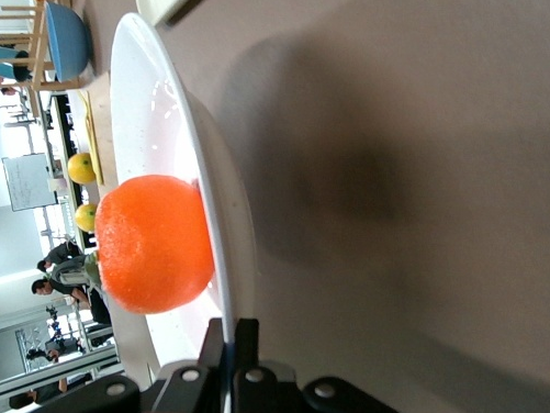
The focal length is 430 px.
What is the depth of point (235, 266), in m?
0.147
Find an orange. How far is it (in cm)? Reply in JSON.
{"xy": [155, 252], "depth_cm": 18.5}
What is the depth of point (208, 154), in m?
0.154
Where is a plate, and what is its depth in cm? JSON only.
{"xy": [165, 131], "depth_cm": 25.9}
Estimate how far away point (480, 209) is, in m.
0.127
